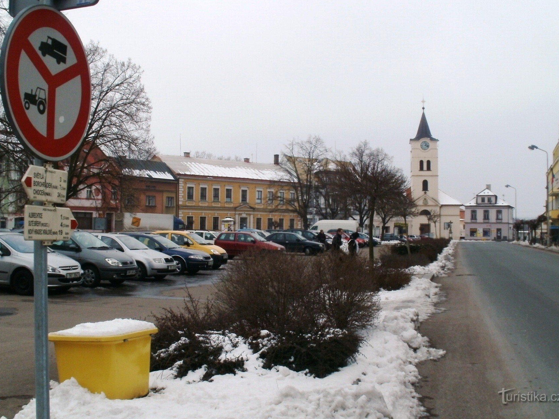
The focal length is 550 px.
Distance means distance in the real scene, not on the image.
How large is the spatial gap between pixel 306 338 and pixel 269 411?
1.54 meters

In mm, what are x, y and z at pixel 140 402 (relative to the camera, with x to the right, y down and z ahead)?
(-1226, 1703, 4867)

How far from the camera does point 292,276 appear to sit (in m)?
7.28

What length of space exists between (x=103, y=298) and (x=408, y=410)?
35.6ft

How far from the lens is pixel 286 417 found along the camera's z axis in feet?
14.9

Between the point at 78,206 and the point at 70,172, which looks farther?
the point at 78,206

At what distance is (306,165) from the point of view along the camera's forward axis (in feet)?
211

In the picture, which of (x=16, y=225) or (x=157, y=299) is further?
(x=16, y=225)

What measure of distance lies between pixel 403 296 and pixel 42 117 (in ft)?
38.8

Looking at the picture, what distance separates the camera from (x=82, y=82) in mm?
3171

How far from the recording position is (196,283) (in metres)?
18.9

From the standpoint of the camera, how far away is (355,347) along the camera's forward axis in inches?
249

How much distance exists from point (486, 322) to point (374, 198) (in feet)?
36.3

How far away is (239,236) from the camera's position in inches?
1197

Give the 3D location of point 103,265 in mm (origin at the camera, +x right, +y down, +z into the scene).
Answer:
(-5256, 1677, 16508)

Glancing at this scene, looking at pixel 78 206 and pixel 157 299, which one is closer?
pixel 157 299

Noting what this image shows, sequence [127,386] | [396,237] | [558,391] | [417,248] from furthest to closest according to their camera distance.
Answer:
[396,237], [417,248], [558,391], [127,386]

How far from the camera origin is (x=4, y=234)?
14.9 meters

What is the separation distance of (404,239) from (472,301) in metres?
40.4

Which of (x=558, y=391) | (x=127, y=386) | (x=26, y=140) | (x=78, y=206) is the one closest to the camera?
(x=26, y=140)

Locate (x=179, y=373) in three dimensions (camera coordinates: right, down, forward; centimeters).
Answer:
(-105, 173, 579)

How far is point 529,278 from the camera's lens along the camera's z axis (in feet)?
67.5

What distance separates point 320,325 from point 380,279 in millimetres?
8024
